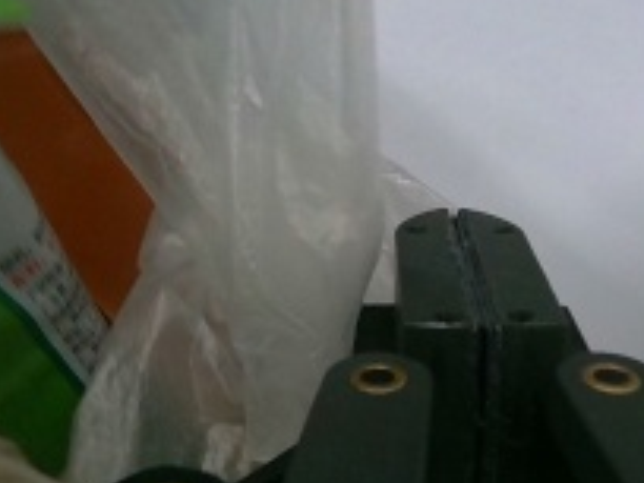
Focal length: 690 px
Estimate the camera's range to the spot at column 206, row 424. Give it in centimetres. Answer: 14.9
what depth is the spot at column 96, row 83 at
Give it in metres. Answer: 0.140
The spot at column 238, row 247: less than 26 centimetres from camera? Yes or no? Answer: Yes.
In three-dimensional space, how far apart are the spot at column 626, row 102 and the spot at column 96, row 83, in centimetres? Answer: 16.6
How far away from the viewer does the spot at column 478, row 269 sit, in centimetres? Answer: 9.4
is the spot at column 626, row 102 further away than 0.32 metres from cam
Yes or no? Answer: No.
